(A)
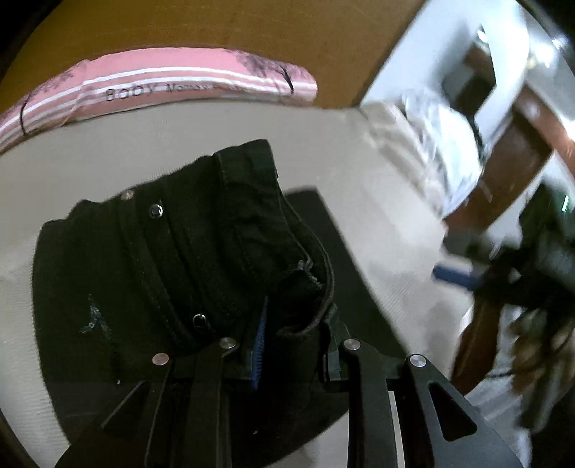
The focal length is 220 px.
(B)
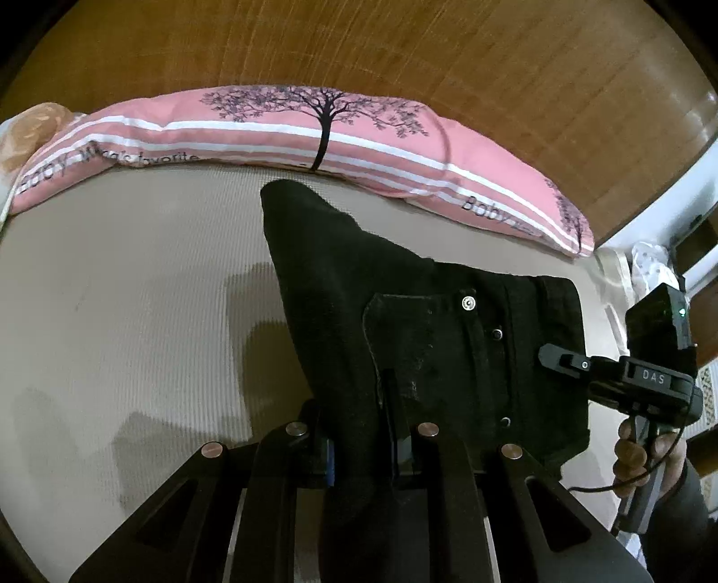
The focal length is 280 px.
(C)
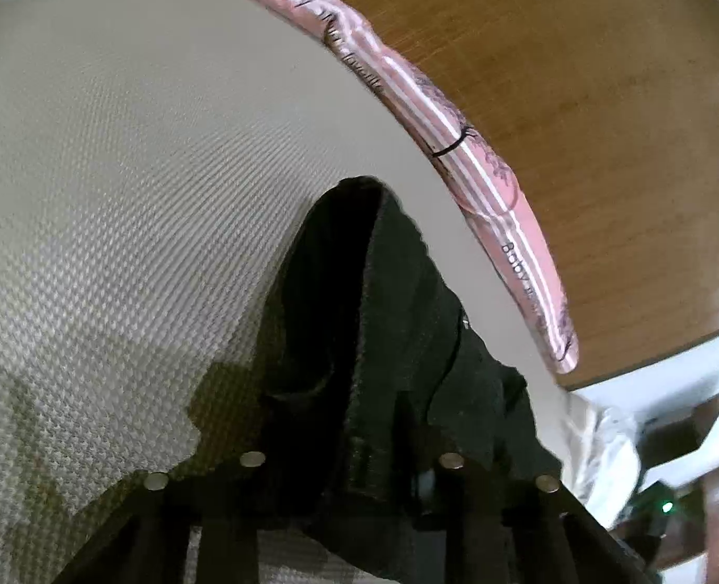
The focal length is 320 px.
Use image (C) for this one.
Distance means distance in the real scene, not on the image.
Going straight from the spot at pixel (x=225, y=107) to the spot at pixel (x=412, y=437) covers 7.4 in.
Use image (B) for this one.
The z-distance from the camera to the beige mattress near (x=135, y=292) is 5.8 in.
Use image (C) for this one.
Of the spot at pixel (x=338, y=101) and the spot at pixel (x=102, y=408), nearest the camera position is the spot at pixel (x=102, y=408).
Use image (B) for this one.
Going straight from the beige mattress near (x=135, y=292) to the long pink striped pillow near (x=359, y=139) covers 9.6 in.
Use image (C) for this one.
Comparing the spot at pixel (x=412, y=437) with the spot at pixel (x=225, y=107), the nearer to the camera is the spot at pixel (x=412, y=437).
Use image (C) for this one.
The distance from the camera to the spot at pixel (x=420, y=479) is 2.7 in.
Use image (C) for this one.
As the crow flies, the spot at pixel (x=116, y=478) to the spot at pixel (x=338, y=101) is 13.2 in.
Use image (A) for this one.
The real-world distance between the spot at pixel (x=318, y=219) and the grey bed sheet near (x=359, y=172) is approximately 7.8 in.
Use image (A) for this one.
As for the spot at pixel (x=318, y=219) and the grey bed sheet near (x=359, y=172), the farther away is the grey bed sheet near (x=359, y=172).
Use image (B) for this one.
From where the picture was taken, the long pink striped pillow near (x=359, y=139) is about 9.6 in away.
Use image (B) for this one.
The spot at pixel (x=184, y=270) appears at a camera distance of 6.8 in.
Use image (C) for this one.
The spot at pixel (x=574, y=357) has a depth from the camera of 28.0 in.
